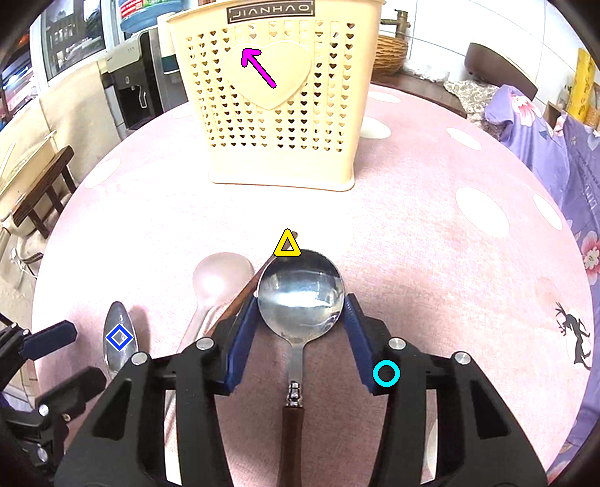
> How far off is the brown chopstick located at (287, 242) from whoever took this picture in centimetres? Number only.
15.4
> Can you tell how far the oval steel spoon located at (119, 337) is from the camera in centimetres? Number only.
9.3
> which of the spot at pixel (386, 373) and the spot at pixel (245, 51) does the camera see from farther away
spot at pixel (245, 51)
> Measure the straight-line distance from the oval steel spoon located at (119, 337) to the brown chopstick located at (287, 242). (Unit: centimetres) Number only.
12.6
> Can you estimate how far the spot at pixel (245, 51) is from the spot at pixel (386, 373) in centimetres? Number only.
17.9
